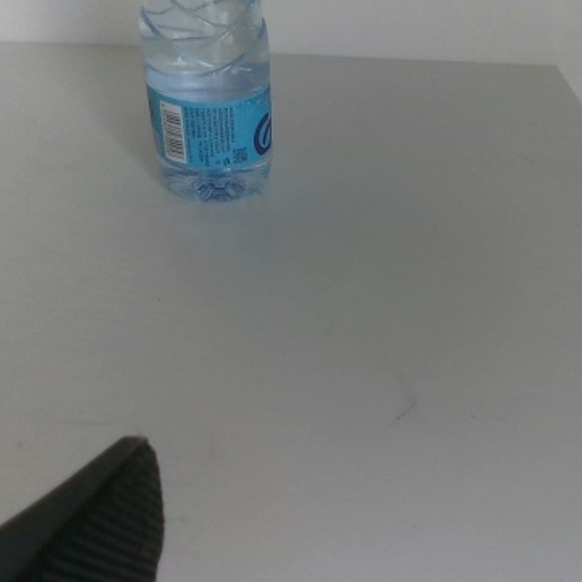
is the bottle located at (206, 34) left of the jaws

Yes

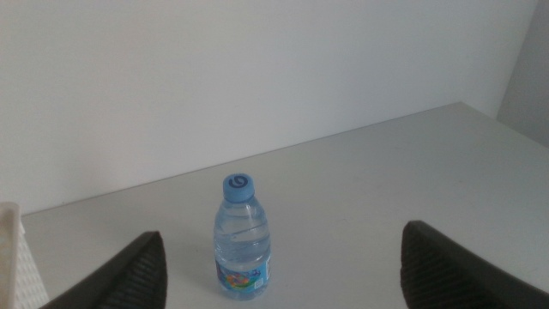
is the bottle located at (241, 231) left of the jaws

Yes

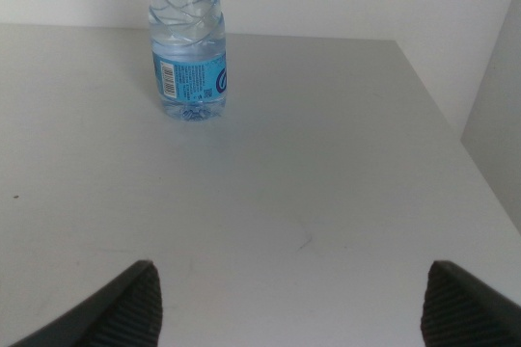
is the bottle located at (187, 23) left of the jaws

Yes

